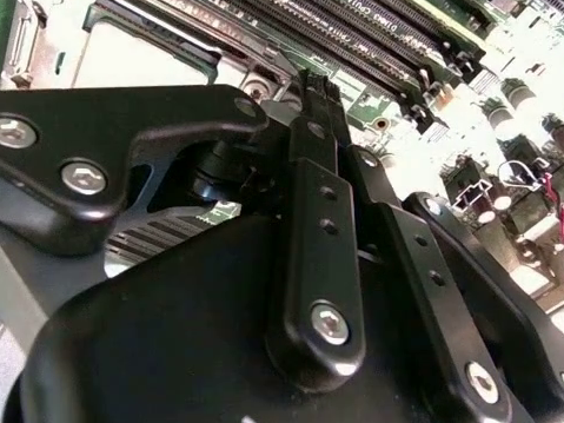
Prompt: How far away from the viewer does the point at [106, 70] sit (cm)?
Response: About 14.7 cm.

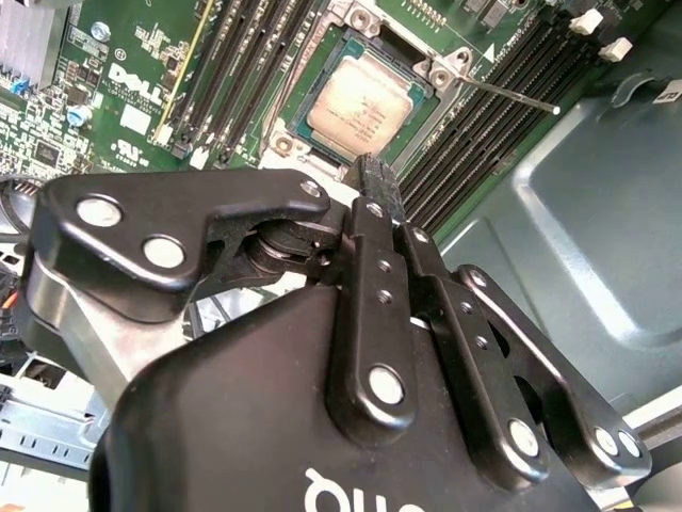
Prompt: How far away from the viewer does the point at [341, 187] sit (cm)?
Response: About 14.4 cm.

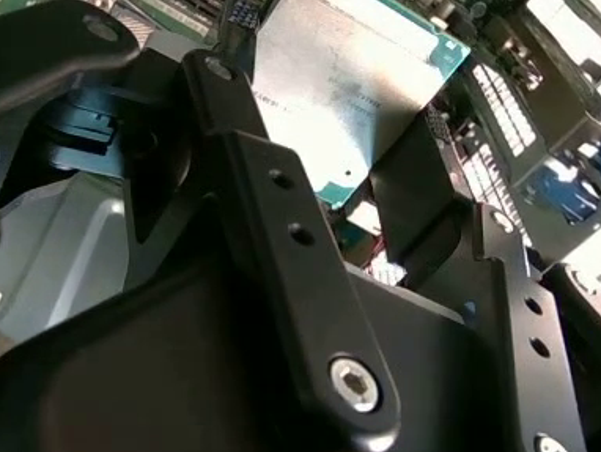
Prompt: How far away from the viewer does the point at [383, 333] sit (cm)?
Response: About 8.8 cm.

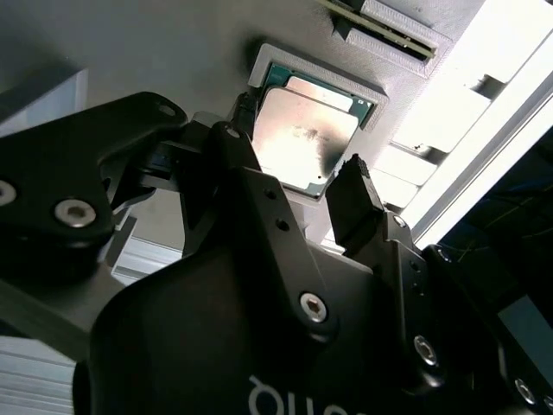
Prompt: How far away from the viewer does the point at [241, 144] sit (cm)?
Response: About 11.2 cm.

